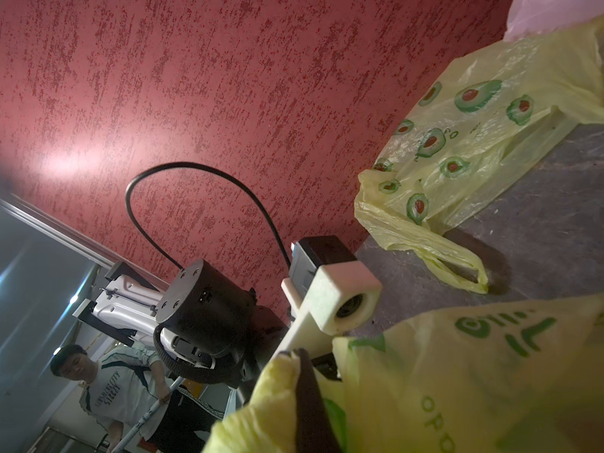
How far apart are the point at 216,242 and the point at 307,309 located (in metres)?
0.595

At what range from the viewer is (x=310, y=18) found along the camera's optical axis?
0.501 meters

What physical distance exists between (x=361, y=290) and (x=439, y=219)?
0.330 m

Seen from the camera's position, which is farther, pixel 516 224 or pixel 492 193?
pixel 492 193

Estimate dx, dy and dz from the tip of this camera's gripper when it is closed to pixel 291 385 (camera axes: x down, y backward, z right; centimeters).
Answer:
(-0.5, 2.0, 0.2)

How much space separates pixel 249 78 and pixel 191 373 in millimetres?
523

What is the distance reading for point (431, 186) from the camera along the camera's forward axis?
43.9 cm

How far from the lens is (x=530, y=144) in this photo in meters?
0.338

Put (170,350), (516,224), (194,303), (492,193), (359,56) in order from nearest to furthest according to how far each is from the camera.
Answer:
(194,303) → (170,350) → (516,224) → (492,193) → (359,56)

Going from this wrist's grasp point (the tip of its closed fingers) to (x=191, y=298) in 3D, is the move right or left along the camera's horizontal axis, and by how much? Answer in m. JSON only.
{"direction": "left", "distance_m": 0.079}

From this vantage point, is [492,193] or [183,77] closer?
[492,193]

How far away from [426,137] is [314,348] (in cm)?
48.1

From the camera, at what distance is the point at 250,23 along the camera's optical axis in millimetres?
503

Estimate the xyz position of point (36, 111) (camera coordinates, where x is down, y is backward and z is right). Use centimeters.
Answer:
(-25.8, -56.4, -63.9)

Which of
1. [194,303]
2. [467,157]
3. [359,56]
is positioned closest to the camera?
[194,303]

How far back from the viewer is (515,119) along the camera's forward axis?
342mm

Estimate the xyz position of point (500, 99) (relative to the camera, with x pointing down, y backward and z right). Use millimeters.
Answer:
(-168, -377, 281)

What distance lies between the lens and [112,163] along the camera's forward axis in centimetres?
60.9

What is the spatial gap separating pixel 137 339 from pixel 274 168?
418 mm

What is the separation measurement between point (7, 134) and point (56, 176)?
0.452 ft

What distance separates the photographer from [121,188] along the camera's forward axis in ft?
2.077

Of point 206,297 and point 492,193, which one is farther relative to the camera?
point 492,193

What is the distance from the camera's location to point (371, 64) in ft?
1.742

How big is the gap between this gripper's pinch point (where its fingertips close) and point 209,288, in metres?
0.123

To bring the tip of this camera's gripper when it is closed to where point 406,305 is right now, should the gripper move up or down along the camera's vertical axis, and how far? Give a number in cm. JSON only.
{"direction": "down", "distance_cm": 6.1}

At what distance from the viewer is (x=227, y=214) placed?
2.149 ft

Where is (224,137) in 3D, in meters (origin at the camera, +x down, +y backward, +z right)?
(-0.196, -0.584, -0.183)
